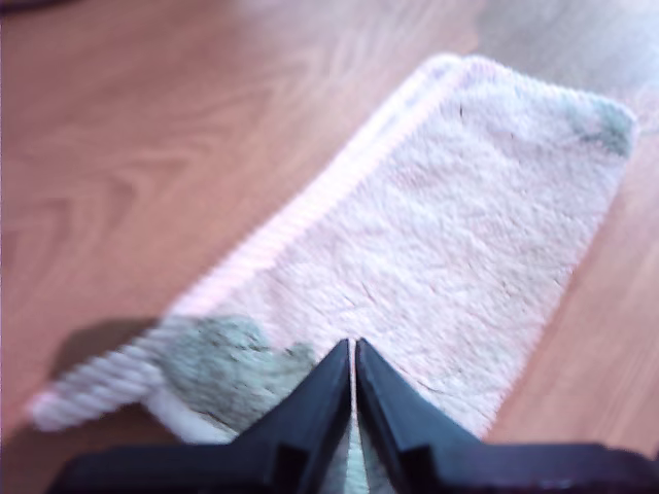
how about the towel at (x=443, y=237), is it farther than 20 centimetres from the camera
yes

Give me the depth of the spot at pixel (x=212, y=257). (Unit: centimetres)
22.7 centimetres

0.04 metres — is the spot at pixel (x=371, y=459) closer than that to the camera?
no

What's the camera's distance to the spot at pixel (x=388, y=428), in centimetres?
8.4 centimetres

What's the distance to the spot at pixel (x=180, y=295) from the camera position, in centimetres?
21.5 centimetres

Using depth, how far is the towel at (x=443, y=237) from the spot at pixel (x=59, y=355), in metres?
0.189 metres

